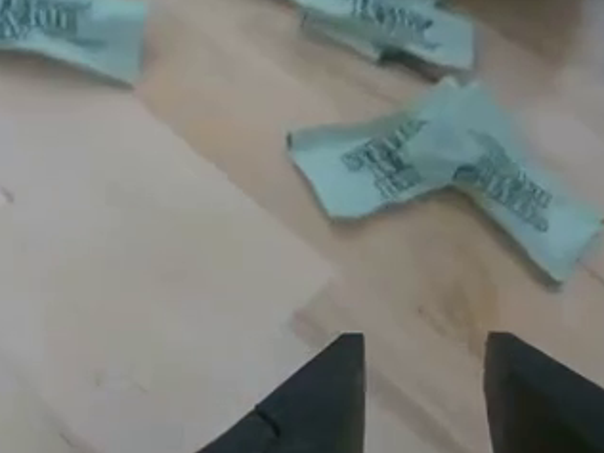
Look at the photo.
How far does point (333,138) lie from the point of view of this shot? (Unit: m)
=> 0.183 m
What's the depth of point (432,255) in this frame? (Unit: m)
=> 0.169 m
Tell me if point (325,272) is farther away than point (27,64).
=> No
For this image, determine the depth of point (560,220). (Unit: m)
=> 0.176 m
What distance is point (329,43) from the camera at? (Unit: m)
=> 0.211 m
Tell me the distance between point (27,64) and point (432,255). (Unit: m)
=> 0.128 m
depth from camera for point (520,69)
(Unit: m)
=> 0.218 m
